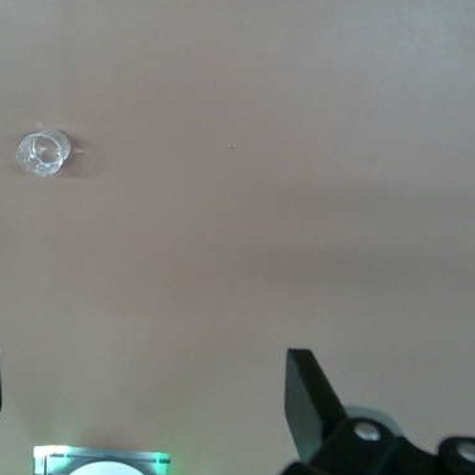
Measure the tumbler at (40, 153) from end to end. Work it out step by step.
Actual size ≈ 6.5 cm
Endpoints: (17, 153), (69, 153)
Size in pixels = 69 - 17 = 52 px
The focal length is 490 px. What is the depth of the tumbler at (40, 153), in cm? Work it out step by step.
Depth = focal length × actual size / size in pixels = 490 × 6.5 / 52 = 61.2 cm
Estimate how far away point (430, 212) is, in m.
0.628
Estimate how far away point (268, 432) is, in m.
0.706
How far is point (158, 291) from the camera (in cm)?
64.5
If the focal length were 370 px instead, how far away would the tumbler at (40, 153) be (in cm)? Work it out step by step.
Depth = focal length × actual size / size in pixels = 370 × 6.5 / 52 = 46.2 cm
